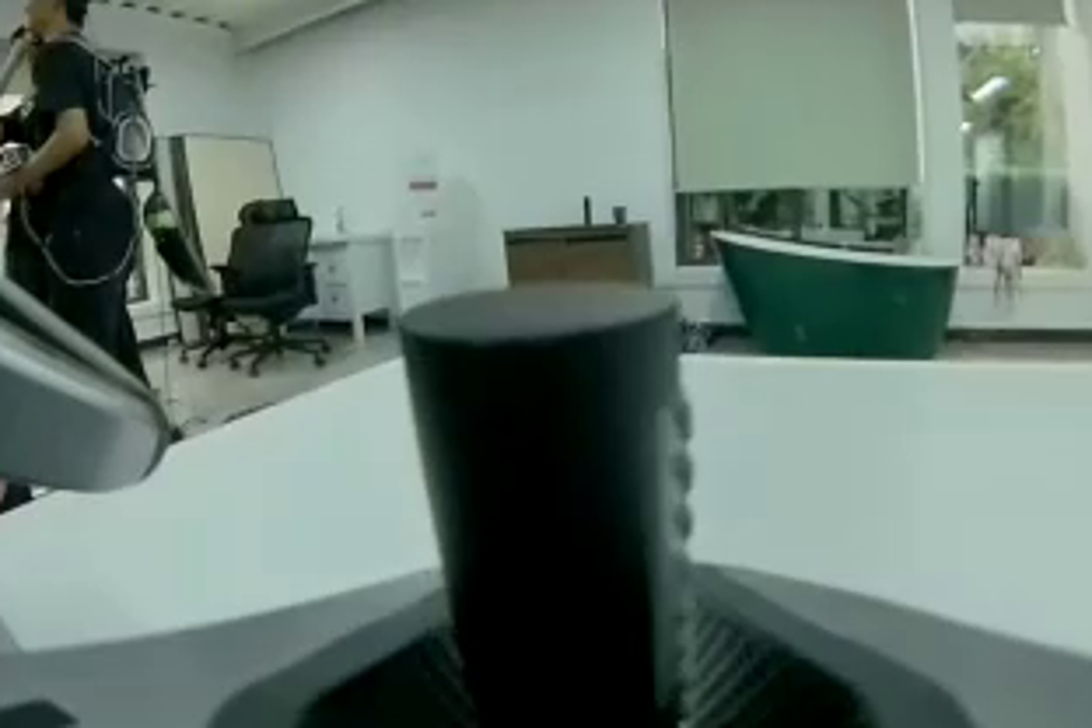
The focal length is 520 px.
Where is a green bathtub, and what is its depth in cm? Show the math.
Pixel: (803, 295)
Edge pixels: (733, 291), (945, 318)
Size in the image = √((945 - 733)² + (318 - 291)²) = 214 px
True size ≈ 104.0 cm
Depth = focal length × true size / size in the image = 520 × 104.0 / 214 = 252.7 cm
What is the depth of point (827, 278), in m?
2.286
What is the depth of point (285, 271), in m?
3.039
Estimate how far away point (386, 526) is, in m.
0.410
